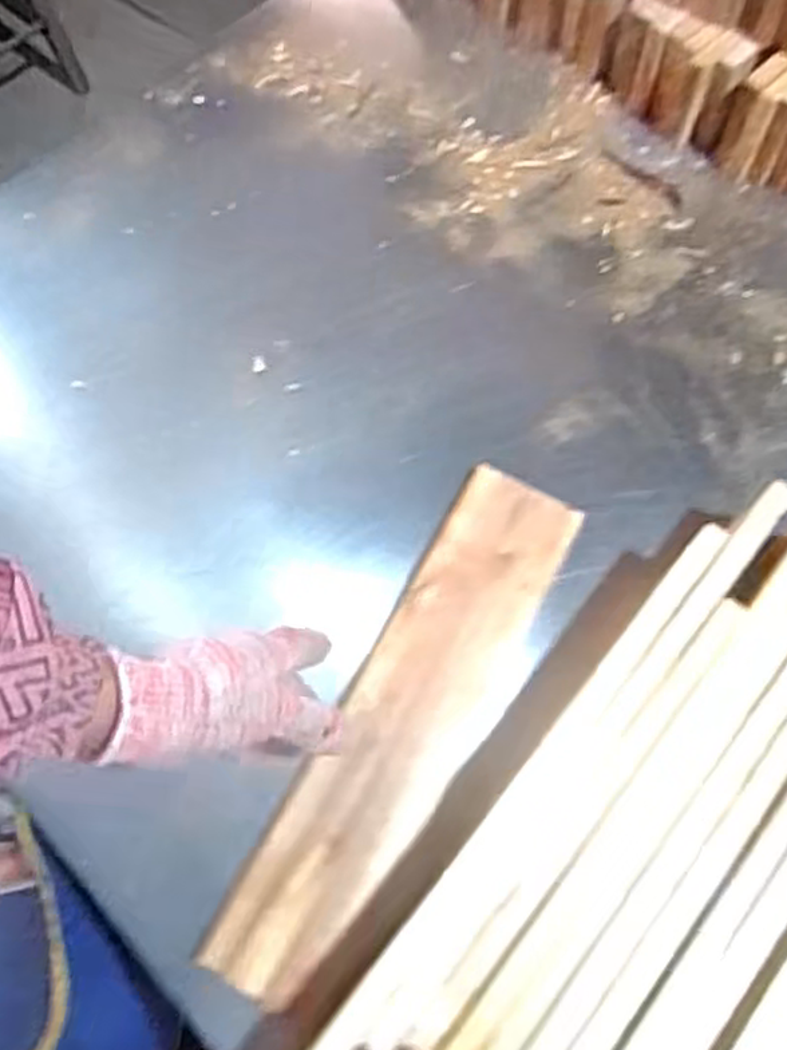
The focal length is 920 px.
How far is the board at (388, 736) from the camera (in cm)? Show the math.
Opposite edges: (544, 492), (250, 998)
Physical size ≈ 36.8 cm
Apparent size = √((544 - 250)² + (998 - 492)²) = 585 px
Depth = focal length · physical size / apparent size = 920 · 36.8 / 585 = 57.9 cm
